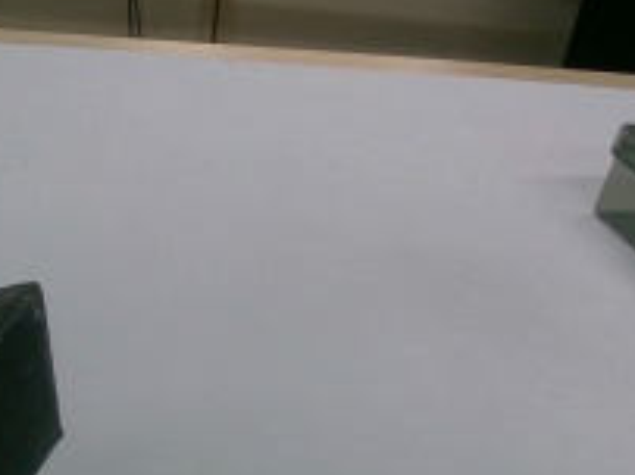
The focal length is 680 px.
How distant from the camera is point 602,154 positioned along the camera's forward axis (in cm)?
41.6

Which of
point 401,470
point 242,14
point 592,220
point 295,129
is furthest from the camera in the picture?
point 242,14

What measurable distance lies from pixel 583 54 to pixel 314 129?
1.301 m

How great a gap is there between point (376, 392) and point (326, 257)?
0.073 m

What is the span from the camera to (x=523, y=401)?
22.0 cm

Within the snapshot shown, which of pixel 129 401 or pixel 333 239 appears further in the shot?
pixel 333 239

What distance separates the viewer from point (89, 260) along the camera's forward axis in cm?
24.4

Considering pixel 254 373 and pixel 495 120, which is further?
pixel 495 120

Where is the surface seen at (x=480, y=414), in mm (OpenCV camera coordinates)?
(51, 56, 212)

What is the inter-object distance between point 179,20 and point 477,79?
3.852 ft

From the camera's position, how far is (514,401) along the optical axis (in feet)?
0.720

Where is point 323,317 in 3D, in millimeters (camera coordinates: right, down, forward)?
(2, 28, 240)

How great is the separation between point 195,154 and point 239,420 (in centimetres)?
16.5

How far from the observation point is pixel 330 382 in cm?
21.3

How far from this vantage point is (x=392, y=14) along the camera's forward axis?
1.738 metres

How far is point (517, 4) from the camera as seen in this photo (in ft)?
6.182

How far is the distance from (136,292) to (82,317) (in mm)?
22

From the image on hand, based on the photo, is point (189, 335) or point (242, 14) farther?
point (242, 14)

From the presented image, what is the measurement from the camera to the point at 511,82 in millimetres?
507

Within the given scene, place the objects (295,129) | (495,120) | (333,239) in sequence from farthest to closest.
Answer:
(495,120) → (295,129) → (333,239)

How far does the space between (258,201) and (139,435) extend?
0.450 feet

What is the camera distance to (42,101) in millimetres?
344

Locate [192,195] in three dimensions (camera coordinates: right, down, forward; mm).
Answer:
(-54, -18, 294)
